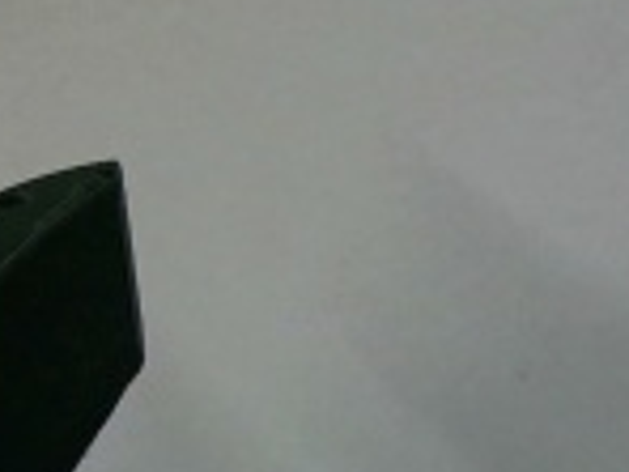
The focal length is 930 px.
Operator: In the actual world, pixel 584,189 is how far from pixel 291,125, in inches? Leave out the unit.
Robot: 2.0
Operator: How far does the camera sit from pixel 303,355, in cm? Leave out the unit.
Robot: 13.7
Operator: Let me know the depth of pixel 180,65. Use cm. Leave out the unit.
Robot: 17.4
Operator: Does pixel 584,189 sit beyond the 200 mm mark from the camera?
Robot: no
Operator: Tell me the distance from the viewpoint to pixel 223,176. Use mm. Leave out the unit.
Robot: 158
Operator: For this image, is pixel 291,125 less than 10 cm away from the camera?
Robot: no
